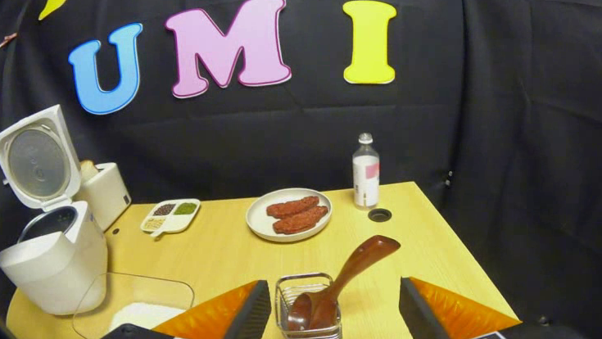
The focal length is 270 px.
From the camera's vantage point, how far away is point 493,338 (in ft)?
0.17

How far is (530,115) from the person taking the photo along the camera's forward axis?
20.86 inches

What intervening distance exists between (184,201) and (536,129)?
3.462 feet

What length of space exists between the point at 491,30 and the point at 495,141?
430 millimetres

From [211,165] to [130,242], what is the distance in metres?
0.37

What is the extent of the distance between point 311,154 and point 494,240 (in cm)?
71.2

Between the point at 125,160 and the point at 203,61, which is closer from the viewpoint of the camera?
the point at 203,61

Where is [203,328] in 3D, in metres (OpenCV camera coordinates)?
(-0.044, 0.076, 0.087)

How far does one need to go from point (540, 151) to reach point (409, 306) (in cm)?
75.0

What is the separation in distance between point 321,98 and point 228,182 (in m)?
0.41

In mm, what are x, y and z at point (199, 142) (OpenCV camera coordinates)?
(-311, -93, 760)

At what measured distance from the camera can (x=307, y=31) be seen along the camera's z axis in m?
0.65

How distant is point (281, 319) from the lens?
26.0 centimetres

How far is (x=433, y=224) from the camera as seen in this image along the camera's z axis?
0.49 m

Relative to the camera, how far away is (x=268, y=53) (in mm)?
669

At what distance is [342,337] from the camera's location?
0.941ft

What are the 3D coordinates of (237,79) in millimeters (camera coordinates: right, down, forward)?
(-186, -285, 693)

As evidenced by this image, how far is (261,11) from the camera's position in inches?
24.11

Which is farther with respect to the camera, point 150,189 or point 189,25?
point 150,189

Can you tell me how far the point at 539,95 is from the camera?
19.09 inches
